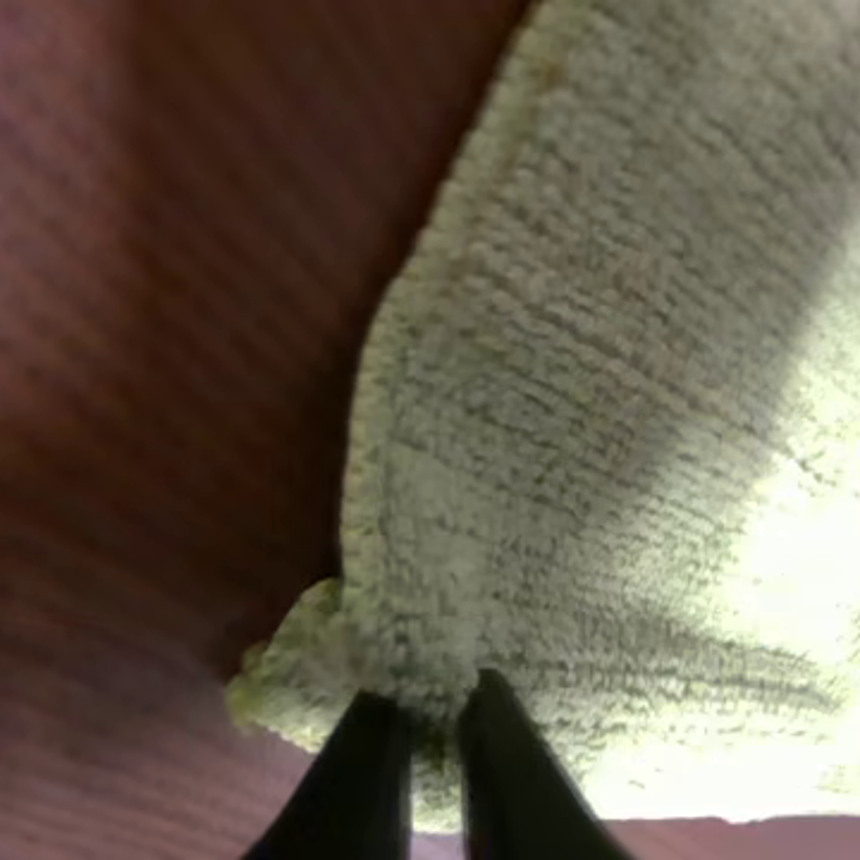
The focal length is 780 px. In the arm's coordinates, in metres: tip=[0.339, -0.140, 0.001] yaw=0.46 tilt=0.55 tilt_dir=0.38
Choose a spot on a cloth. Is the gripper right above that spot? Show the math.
Cloth: pixel (763, 469)
Spot straight below the gripper: (407, 697)
Offset right in the picture ≈ 0.067 m
Offset up in the picture ≈ 0.011 m
Picture right, in the arm's axes = (cos(yaw), sin(yaw)) = (cos(0.46), sin(0.46)) = (0.896, 0.444)
Picture up, in the arm's axes = (-sin(yaw), cos(yaw)) = (-0.444, 0.896)
Move = offset right × picture right + offset up × picture up = 0.067 × (0.896, 0.444) + 0.011 × (-0.444, 0.896) = (0.055, 0.040) m
Target = tip + move = (0.339, -0.140) + (0.055, 0.040) = (0.394, -0.100) m
Distance to move = √(0.055² + 0.040²) = 0.068 m
Lined up (within 0.02 m)? 0.068 ≥ 0.02, so no
